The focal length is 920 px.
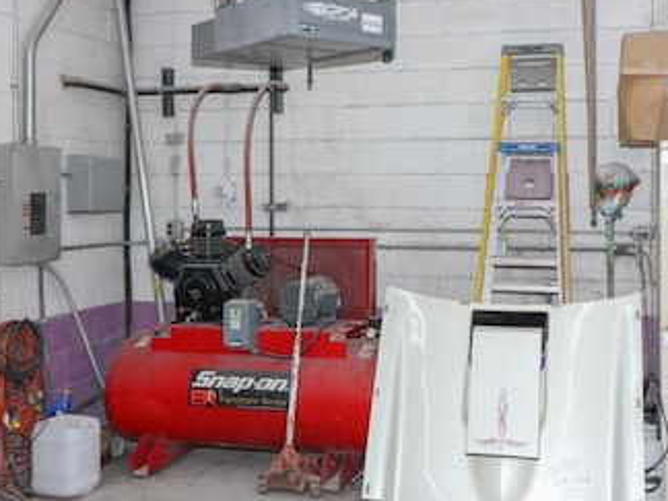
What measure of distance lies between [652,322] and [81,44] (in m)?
3.63

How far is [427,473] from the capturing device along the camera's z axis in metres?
4.16

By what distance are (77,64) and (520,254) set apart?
2.77 meters

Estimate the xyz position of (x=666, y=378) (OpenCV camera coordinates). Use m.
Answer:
(1.53, 0.59, 4.19)

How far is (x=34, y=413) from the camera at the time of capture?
184 inches

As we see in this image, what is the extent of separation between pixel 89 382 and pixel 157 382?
0.92 meters

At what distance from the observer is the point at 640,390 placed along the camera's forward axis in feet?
13.3

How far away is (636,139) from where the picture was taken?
4.48 meters

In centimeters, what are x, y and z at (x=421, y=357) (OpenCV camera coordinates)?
(41, 50, 433)

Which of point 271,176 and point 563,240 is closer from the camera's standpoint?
point 563,240

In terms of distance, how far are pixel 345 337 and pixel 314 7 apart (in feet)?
5.78

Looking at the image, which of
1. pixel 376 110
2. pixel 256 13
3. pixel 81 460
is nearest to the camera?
pixel 256 13

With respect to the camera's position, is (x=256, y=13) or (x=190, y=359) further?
(x=190, y=359)

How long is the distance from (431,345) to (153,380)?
4.77ft

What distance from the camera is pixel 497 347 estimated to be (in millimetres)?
4187

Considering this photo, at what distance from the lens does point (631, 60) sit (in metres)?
4.46

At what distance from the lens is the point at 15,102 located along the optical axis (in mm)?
4788

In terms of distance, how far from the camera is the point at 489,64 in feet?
17.0

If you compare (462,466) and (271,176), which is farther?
(271,176)

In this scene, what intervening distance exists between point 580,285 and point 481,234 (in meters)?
0.63

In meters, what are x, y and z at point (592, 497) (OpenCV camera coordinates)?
(1.12, 1.07, 3.98)

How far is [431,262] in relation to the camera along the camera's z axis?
534 centimetres

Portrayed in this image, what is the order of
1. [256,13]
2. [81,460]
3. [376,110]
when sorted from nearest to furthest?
[256,13], [81,460], [376,110]
